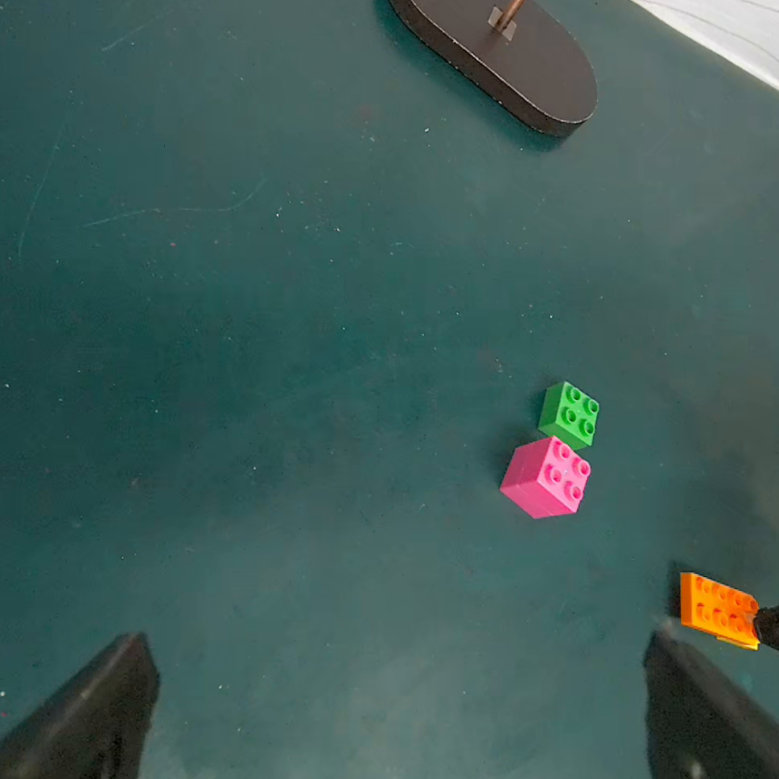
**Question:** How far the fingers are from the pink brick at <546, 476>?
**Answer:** 230 mm

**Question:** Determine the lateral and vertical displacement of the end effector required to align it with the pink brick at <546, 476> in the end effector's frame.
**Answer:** 81 mm to the right; 106 mm down

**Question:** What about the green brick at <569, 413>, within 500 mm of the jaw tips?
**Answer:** yes

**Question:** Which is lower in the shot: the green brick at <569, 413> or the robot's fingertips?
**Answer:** the robot's fingertips

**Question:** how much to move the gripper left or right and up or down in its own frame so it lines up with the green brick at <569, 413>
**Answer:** 108 mm to the right; 100 mm down

